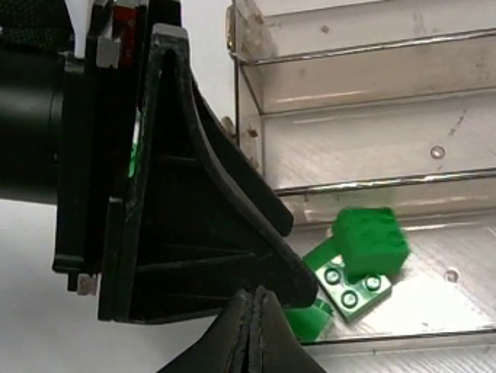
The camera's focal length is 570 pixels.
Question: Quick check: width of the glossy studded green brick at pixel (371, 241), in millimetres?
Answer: 37mm.

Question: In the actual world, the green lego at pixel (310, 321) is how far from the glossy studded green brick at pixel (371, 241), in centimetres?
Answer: 5.3cm.

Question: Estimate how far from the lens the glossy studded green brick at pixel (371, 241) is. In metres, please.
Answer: 0.302m.

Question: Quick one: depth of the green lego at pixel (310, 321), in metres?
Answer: 0.302m.

